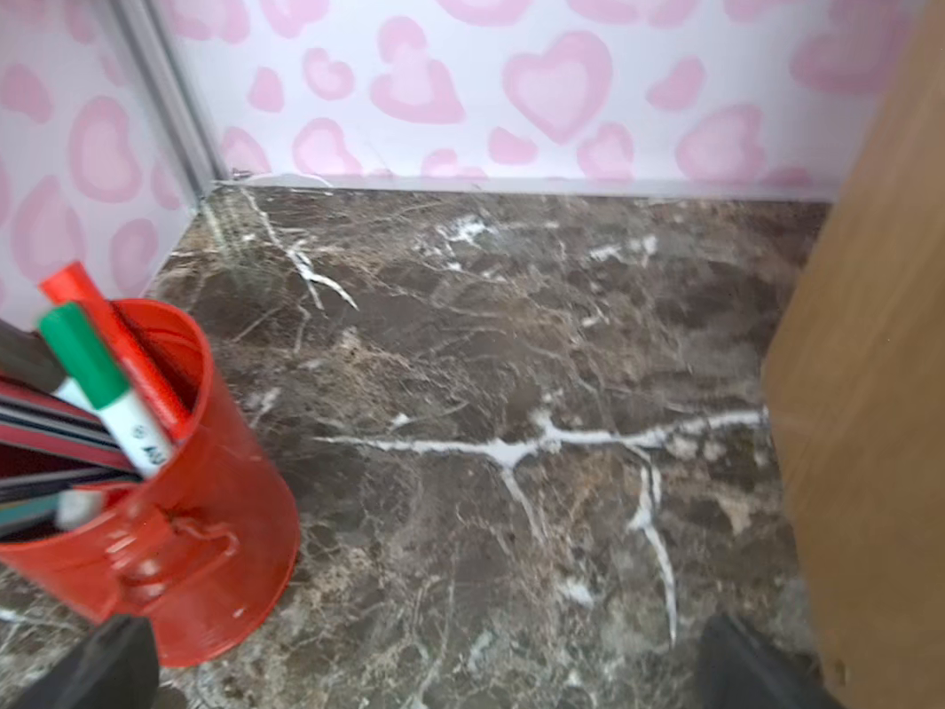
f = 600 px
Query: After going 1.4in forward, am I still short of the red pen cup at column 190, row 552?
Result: Yes.
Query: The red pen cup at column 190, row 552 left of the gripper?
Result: Yes.
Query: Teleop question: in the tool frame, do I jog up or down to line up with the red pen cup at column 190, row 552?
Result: Down.
